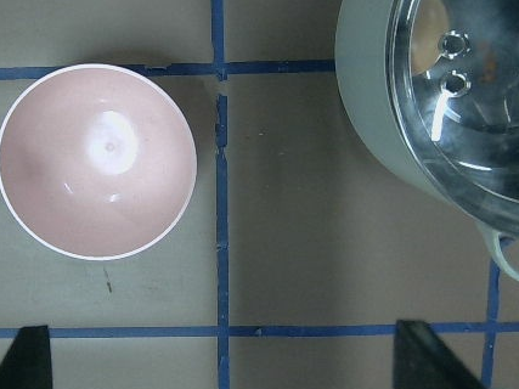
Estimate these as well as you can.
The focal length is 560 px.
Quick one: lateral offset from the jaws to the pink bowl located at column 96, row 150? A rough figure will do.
8 cm left
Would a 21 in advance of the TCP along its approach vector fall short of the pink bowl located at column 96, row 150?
no
